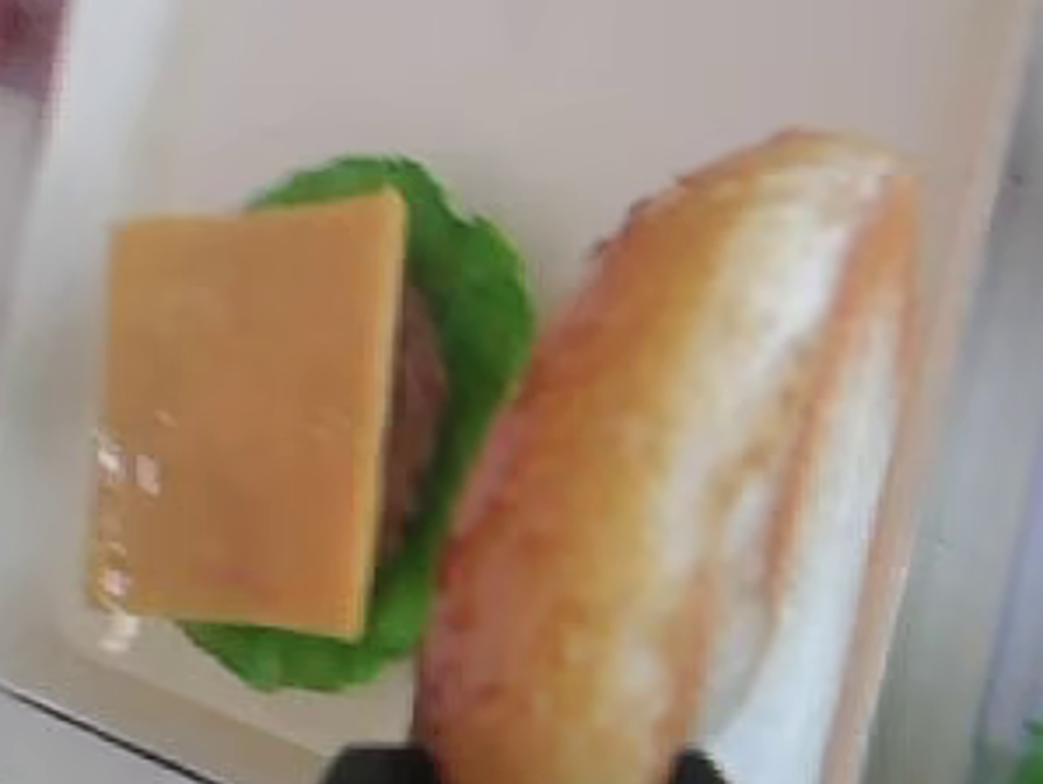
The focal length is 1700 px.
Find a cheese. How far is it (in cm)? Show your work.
Pixel: (250, 323)
Endpoints: (222, 621), (262, 210)
Apparent size = √((262 − 222)² + (621 − 210)²) = 413 px
Real size ≈ 8.9 cm
Distance = focal length × real size ÷ apparent size = 1700 × 8.9 ÷ 413 = 36.6 cm
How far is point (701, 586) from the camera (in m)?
0.109
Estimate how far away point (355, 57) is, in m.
0.420
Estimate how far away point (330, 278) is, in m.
0.354
